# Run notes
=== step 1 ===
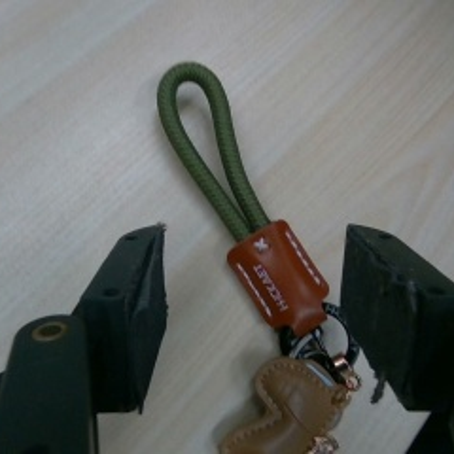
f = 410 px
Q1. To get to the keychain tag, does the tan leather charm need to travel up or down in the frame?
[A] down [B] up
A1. B

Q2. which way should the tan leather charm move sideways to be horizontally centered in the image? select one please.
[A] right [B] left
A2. B

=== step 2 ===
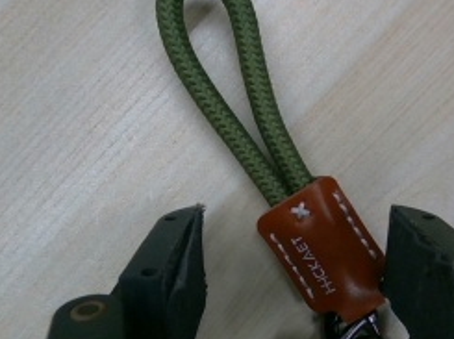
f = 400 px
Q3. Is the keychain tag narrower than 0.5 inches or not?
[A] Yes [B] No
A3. B

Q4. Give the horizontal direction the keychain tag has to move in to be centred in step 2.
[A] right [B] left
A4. B

